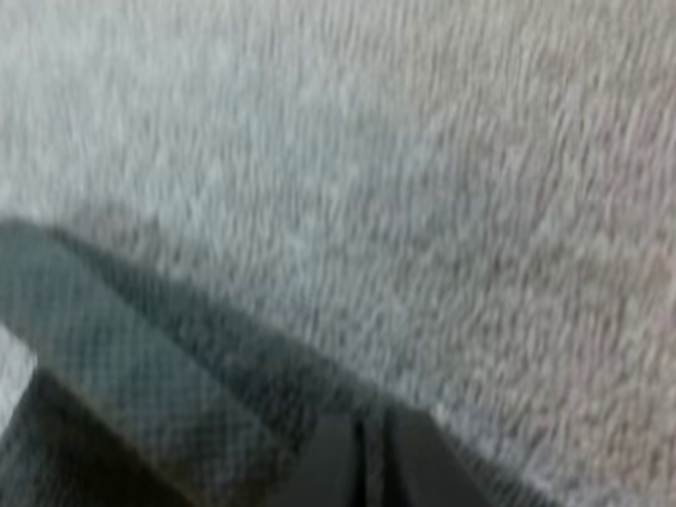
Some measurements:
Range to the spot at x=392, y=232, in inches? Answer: 7.8 inches.
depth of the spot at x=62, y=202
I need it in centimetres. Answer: 21.8 centimetres.
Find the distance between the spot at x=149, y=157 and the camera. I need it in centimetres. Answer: 21.5 centimetres.
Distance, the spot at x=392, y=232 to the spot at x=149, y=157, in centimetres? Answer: 6.4 centimetres.
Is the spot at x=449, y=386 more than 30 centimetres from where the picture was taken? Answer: Nope.
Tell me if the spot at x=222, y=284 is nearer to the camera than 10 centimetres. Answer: Nope.
